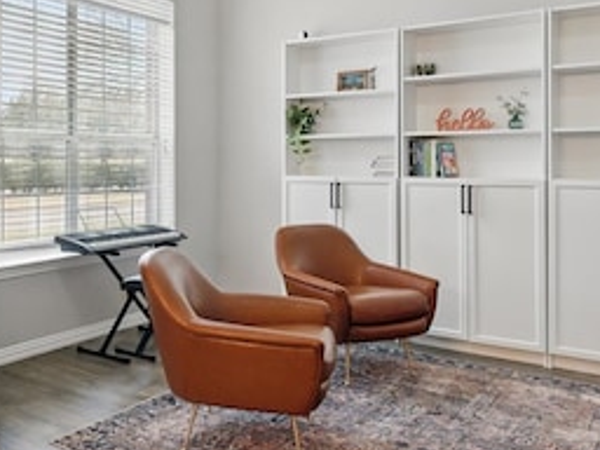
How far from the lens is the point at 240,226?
18.5 feet

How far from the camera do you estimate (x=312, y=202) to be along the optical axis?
502cm

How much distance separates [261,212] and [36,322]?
2137 mm

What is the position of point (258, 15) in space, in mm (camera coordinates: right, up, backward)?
(-348, 1738, -5416)

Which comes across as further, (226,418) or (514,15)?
(514,15)

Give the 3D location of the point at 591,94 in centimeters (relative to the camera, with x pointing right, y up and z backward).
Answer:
(170, 82, -453)

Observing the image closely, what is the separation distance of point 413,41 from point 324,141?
3.22 feet

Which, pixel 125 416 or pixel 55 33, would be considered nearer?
pixel 125 416

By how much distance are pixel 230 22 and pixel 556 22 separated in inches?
94.7

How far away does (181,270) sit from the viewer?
10.2 ft

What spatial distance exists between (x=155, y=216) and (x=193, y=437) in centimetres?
251

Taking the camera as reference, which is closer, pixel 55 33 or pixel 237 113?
pixel 55 33

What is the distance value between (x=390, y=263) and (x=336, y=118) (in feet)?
3.95

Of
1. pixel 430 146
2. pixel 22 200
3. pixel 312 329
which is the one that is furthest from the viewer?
pixel 430 146

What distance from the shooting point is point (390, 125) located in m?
4.99

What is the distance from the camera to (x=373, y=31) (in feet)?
15.7

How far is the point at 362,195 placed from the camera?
4829mm

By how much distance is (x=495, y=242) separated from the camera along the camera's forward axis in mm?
4496

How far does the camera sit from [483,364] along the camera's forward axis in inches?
176

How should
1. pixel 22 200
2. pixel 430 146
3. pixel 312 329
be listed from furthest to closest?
pixel 430 146
pixel 22 200
pixel 312 329

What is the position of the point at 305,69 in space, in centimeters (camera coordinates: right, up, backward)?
(2, 124, -531)

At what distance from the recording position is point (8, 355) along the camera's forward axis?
3.80 meters

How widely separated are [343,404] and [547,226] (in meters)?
1.69
